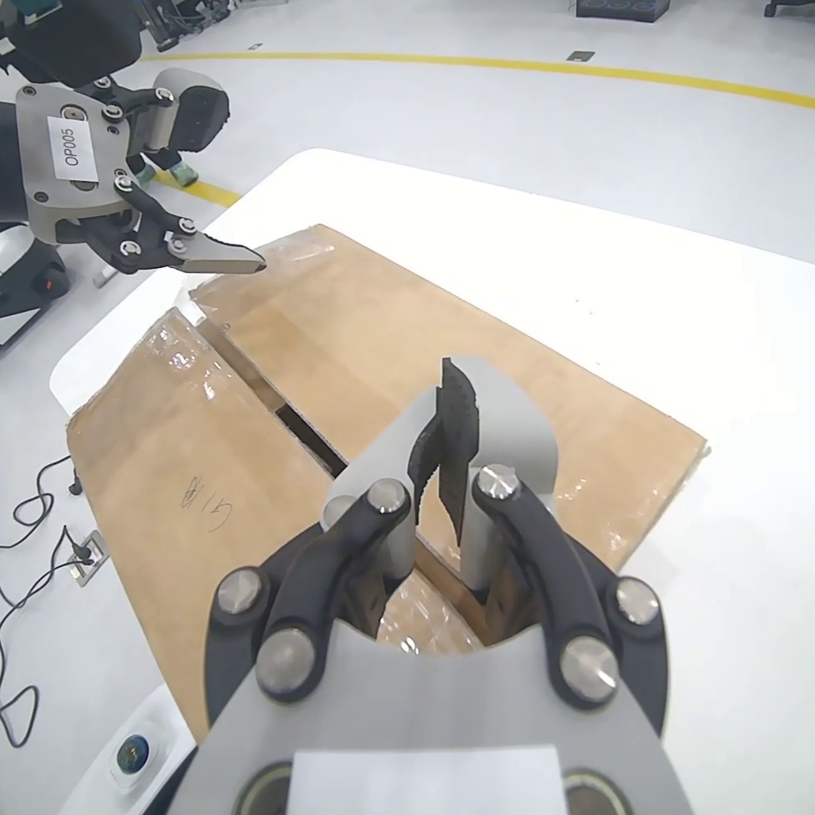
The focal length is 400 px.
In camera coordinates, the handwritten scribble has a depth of 8.1 inches.
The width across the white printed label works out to 0.7 inches.
